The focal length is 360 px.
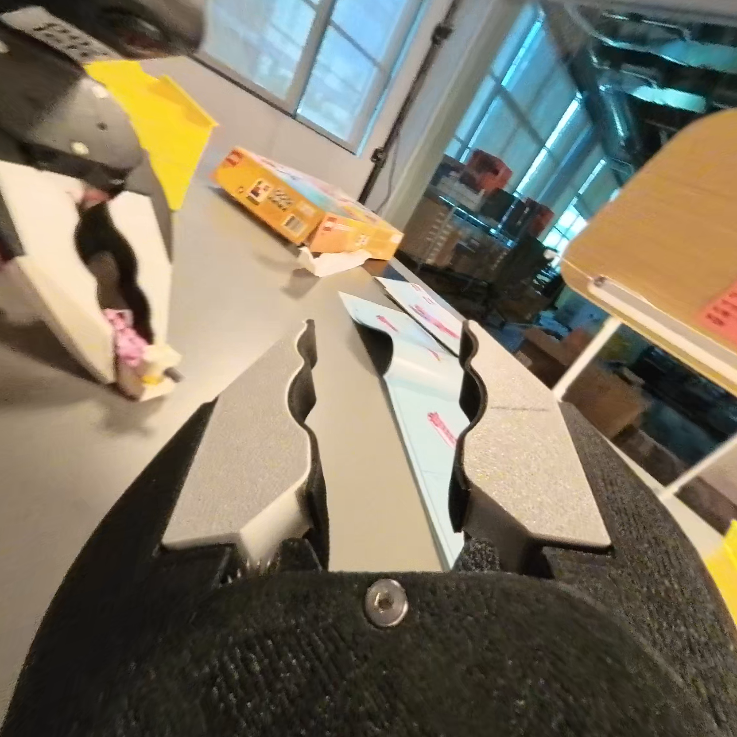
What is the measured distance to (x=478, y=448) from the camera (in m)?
0.078

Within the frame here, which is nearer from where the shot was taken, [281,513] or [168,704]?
[168,704]

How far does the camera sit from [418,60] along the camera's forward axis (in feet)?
10.009

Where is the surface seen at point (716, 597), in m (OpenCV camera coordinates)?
(0.053, 0.035, 0.052)

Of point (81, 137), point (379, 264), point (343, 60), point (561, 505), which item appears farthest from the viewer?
point (343, 60)

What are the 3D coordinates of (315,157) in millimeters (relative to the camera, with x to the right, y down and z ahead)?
(-462, -1902, 3160)

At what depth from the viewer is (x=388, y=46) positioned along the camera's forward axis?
2933 millimetres

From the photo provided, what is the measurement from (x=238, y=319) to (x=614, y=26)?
435.6cm

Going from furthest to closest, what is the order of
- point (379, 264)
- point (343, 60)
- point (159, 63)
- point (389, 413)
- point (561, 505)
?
point (343, 60), point (159, 63), point (379, 264), point (389, 413), point (561, 505)

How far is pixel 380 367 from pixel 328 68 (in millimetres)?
3495

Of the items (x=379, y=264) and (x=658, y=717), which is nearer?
(x=658, y=717)

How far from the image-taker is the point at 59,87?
176 mm

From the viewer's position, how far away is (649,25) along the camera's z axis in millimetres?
2568

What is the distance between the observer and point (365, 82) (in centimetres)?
303.6

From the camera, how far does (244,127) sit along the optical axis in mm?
2710

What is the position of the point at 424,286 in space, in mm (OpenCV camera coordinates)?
(112, -164, 691)

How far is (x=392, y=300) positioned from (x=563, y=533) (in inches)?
18.87

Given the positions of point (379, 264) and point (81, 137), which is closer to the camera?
point (81, 137)

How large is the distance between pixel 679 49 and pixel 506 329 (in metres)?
2.663

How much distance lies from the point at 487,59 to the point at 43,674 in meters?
4.176

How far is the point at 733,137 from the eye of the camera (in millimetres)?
322

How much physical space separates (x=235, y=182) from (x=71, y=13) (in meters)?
0.392

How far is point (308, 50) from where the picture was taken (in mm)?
2663
